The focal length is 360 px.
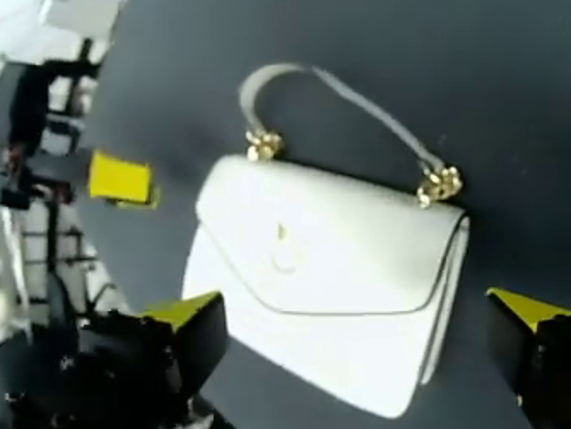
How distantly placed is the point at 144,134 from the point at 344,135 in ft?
1.013

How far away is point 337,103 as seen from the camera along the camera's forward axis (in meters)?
0.273

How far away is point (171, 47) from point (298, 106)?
0.243 metres

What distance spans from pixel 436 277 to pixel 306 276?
83 mm

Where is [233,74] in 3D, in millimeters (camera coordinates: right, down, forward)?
(-57, -139, 348)

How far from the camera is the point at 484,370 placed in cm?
20.8

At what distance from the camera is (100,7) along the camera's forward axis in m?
2.085

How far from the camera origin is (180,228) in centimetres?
40.5

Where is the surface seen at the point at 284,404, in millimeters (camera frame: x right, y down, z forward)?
(-9, 186, 323)

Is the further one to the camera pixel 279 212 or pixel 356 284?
pixel 279 212

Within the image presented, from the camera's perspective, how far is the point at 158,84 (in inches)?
17.39

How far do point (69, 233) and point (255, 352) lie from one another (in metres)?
1.667

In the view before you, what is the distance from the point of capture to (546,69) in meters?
0.174

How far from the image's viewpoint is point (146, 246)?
460 millimetres

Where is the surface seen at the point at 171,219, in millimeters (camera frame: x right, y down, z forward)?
(-135, 9, 416)

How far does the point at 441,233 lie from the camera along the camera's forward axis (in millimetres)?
180

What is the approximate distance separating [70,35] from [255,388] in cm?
293.7

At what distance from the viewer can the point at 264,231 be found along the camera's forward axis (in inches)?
9.93

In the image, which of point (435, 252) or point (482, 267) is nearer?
point (435, 252)

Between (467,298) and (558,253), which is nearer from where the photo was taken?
(558,253)

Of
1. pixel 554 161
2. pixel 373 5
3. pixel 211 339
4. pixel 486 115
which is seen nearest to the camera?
pixel 211 339

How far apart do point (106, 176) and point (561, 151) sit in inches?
11.23

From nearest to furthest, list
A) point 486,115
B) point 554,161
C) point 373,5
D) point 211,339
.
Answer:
point 211,339 < point 554,161 < point 486,115 < point 373,5
